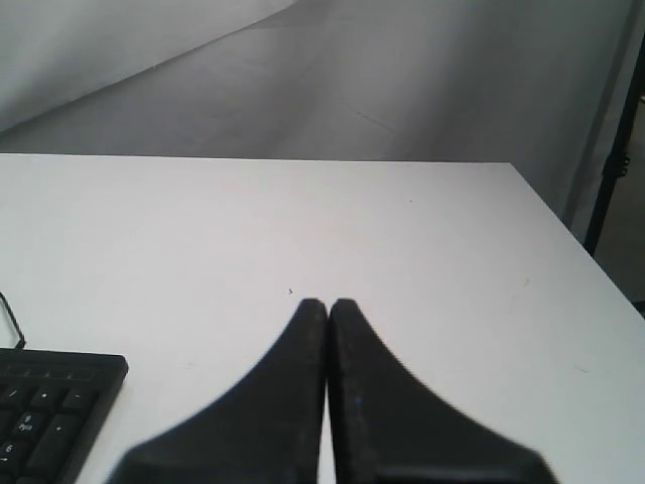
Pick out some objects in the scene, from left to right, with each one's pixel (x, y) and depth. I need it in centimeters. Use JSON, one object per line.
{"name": "black keyboard", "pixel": [54, 406], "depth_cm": 29.9}
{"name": "black metal pole", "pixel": [618, 159], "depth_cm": 86.0}

